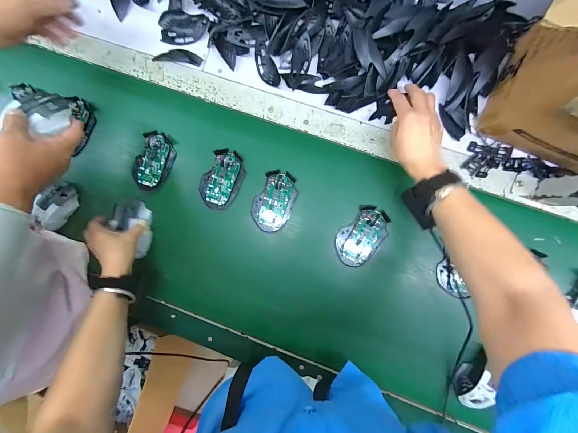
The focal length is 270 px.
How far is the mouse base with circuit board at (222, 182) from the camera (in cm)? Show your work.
Endpoints: (235, 150), (208, 207)
Real span ≈ 12.1 cm
Span in the image = √((235 − 208)² + (207 − 150)²) = 63 px
Depth = focal length × real span ÷ span in the image = 270 × 12.1 ÷ 63 = 51.9 cm
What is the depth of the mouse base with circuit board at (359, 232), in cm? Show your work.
Endpoints: (385, 211), (340, 262)
Real span ≈ 12.3 cm
Span in the image = √((385 − 340)² + (262 − 211)²) = 68 px
Depth = focal length × real span ÷ span in the image = 270 × 12.3 ÷ 68 = 48.8 cm
